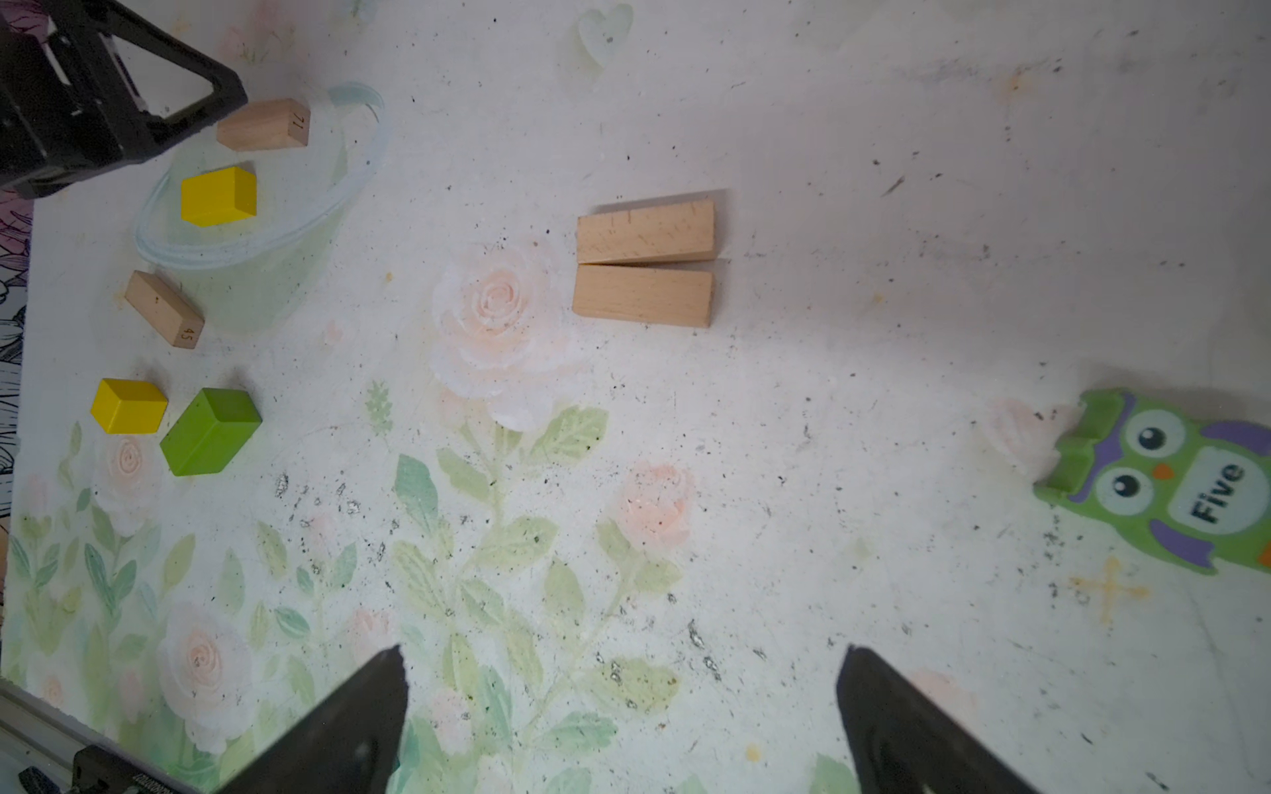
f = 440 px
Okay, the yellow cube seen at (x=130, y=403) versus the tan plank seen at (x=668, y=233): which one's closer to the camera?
The tan plank.
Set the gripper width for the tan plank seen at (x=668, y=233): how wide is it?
2.7 cm.
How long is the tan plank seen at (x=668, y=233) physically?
7.5 cm.
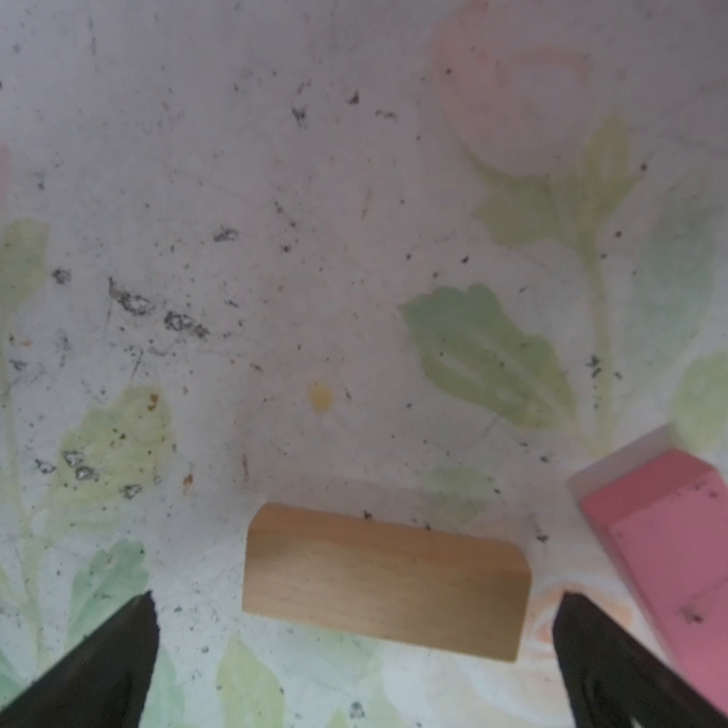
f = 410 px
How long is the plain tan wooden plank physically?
7.4 cm.
